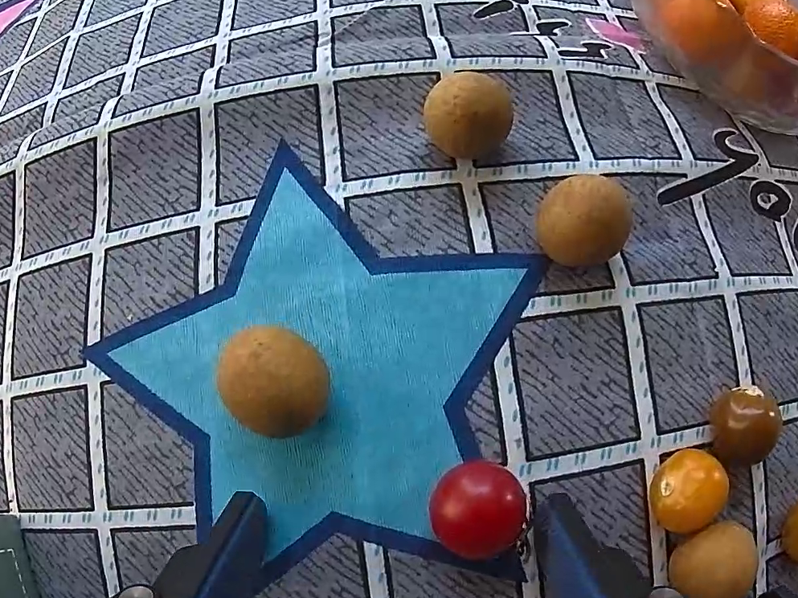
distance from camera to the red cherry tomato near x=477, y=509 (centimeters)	10.5
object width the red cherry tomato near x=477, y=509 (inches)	0.9
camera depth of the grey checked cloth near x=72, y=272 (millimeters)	135
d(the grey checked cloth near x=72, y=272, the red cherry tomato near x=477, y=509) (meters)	0.142
